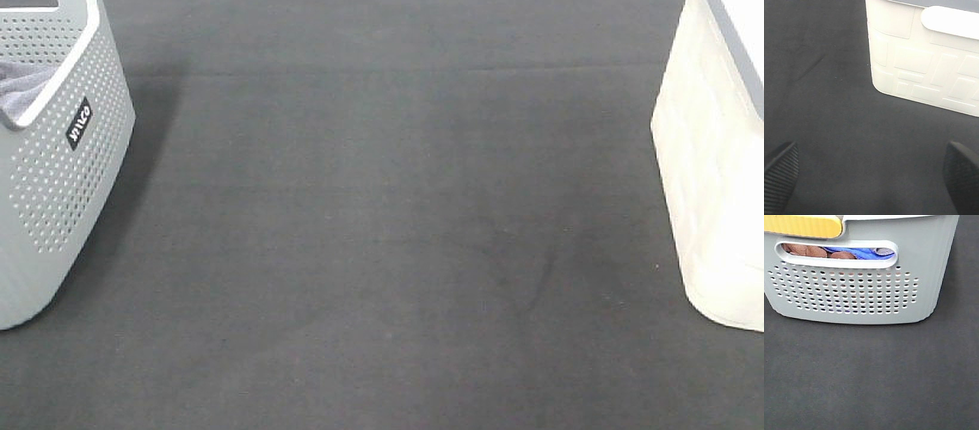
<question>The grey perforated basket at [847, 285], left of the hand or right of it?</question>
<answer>left</answer>
